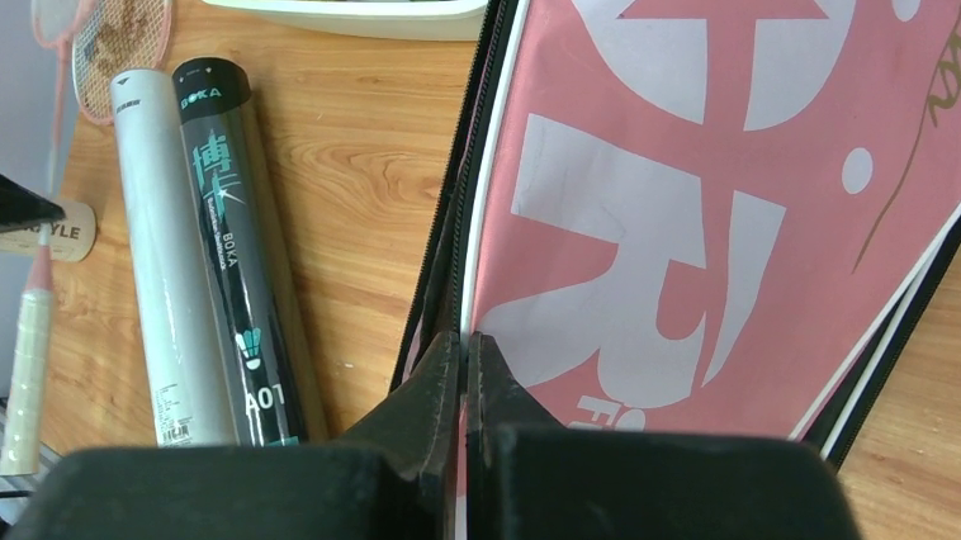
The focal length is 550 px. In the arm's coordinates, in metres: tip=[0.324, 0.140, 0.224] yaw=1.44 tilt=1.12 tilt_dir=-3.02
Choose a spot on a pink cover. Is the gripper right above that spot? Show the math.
Pink cover: at (754, 131)
Where the gripper would land: (616, 365)
Error right in the picture ≈ 0.082 m
Error up in the picture ≈ 0.071 m
Picture right, in the arm's axes = (cos(yaw), sin(yaw)) = (cos(1.44), sin(1.44)) = (0.130, 0.991)
Picture up, in the arm's axes = (-sin(yaw), cos(yaw)) = (-0.991, 0.130)
Move = error right · picture right + error up · picture up = 0.082 · (0.130, 0.991) + 0.071 · (-0.991, 0.130) = (-0.060, 0.090) m
Goal = tip + move = (0.324, 0.140) + (-0.060, 0.090) = (0.264, 0.230) m
Distance to move = √((-0.060)² + 0.090²) = 0.108 m
Lined up (within 0.02 m)? 0.108 ≥ 0.02, so no
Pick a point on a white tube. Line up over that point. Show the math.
White tube: at (187, 379)
Where the gripper would land: (616, 365)
Error right in the picture ≈ -0.330 m
Error up in the picture ≈ -0.008 m
Picture right, in the arm's axes = (cos(yaw), sin(yaw)) = (cos(1.44), sin(1.44)) = (0.130, 0.991)
Picture up, in the arm's axes = (-sin(yaw), cos(yaw)) = (-0.991, 0.130)
Move = error right · picture right + error up · picture up = -0.330 · (0.130, 0.991) + (-0.008) · (-0.991, 0.130) = (-0.035, -0.328) m
Goal = tip + move = (0.324, 0.140) + (-0.035, -0.328) = (0.289, -0.188) m
Distance to move = √((-0.035)² + (-0.328)²) = 0.330 m
Lined up before the move (within 0.02 m)? 0.330 ≥ 0.02, so no
